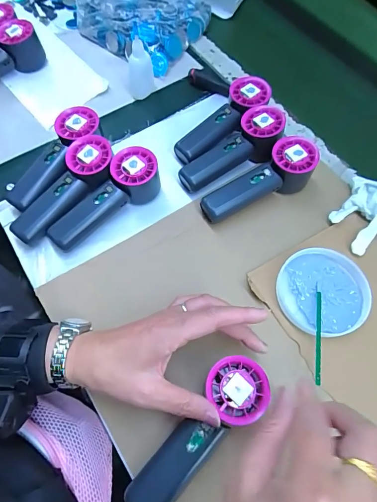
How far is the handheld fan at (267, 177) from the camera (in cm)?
41.9
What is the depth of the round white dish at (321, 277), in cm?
37.9
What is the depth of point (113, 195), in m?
0.382
